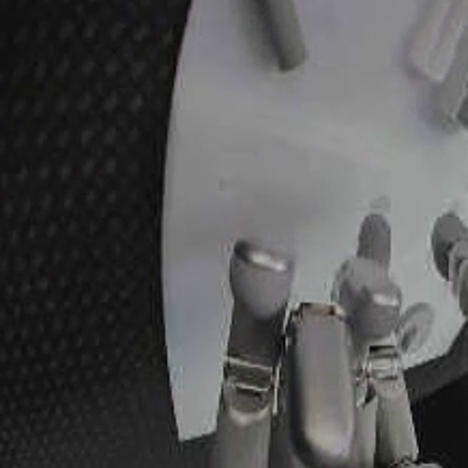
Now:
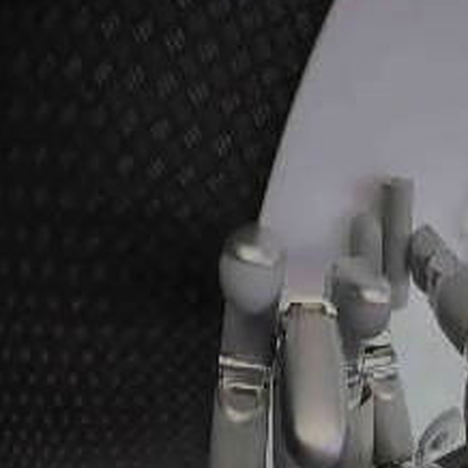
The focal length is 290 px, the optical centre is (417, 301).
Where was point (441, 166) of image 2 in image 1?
out of view
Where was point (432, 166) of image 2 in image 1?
out of view
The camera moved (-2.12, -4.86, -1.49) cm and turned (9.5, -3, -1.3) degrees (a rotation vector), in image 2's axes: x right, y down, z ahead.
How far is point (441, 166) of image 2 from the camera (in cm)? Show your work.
Match in image 1: out of view, so can't triangulate
Depth by eye ≈ 14.0 cm
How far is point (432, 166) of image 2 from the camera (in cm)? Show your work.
Match in image 1: out of view, so can't triangulate
Depth by eye ≈ 13.7 cm
